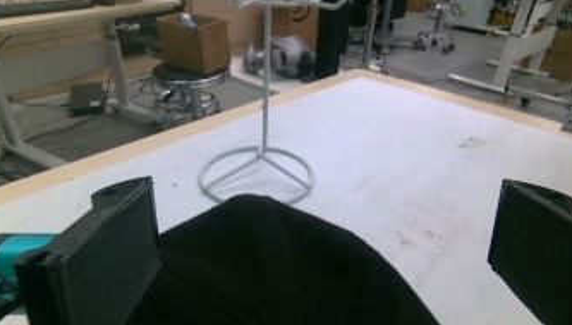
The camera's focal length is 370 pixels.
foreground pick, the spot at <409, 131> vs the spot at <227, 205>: The spot at <227, 205>
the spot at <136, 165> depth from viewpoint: 46.9 centimeters
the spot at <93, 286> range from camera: 6.2 centimeters
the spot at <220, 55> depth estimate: 149.4 centimeters
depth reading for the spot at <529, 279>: 8.2 centimeters
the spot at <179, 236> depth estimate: 23.9 centimeters
